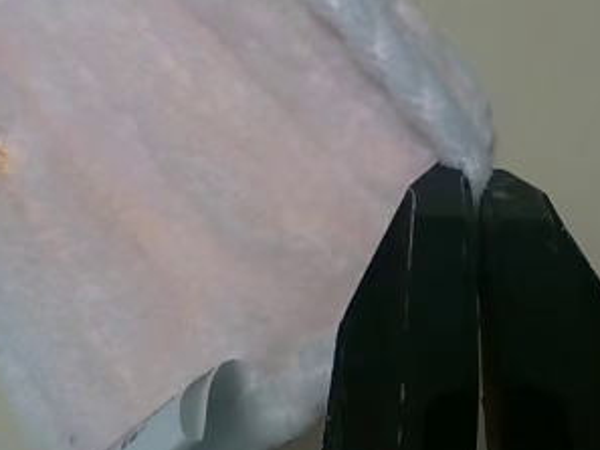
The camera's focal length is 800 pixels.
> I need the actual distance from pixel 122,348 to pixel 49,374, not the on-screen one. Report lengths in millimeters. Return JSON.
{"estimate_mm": 14}
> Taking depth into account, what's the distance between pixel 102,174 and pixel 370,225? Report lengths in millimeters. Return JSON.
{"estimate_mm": 51}
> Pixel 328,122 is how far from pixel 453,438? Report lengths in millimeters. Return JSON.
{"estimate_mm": 85}
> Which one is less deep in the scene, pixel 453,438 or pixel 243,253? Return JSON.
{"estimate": "pixel 453,438"}
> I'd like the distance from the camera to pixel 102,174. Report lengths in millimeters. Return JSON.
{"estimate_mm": 155}
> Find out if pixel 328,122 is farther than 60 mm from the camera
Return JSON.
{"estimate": true}
